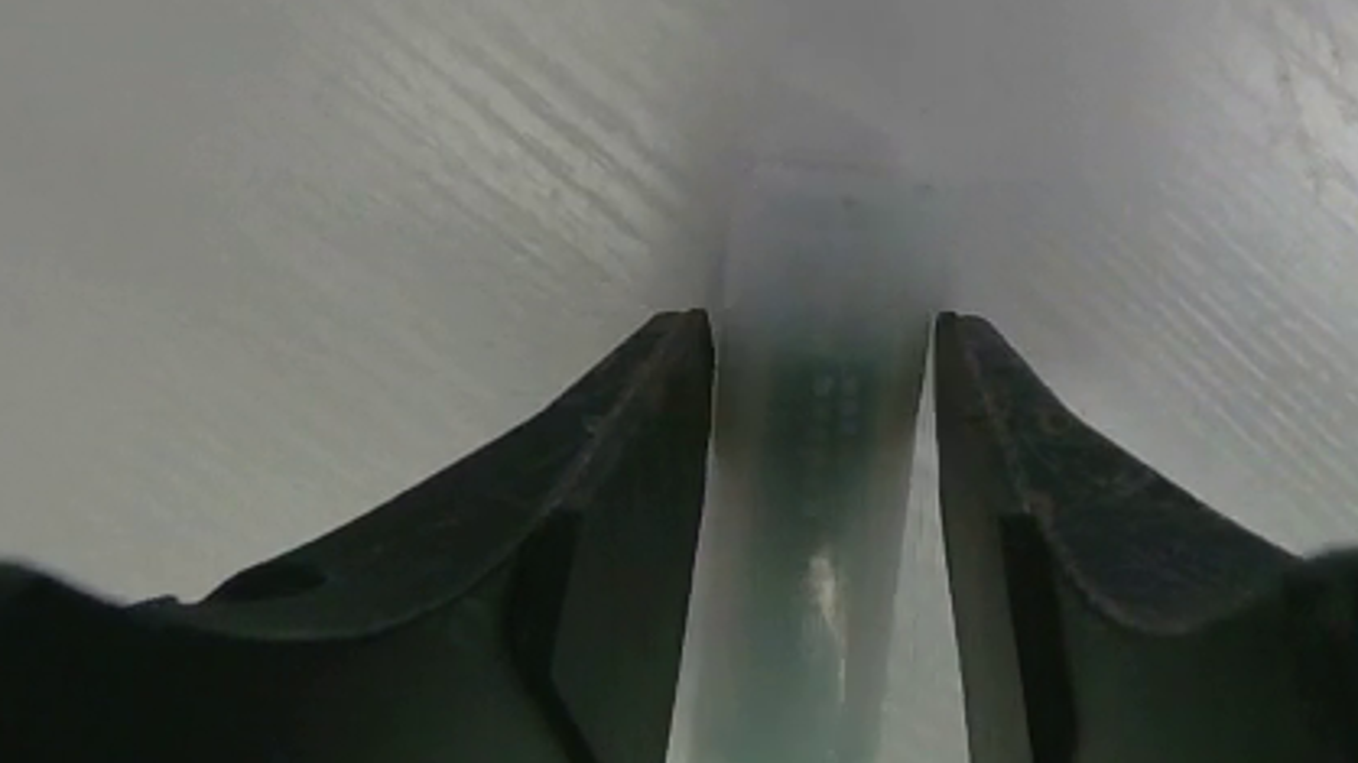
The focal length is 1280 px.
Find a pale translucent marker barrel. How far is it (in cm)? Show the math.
Position in the image: (813, 537)
Edge pixels: (712, 542), (900, 558)
Size in pixels = sqrt((900 - 712)**2 + (558 - 542)**2) = 189 px
True size ~ 2.3 cm
Depth = focal length * true size / size in pixels = 1280 * 2.3 / 189 = 15.6 cm
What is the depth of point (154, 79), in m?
0.151
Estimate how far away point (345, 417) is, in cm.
16.2
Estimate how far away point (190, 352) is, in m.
0.161
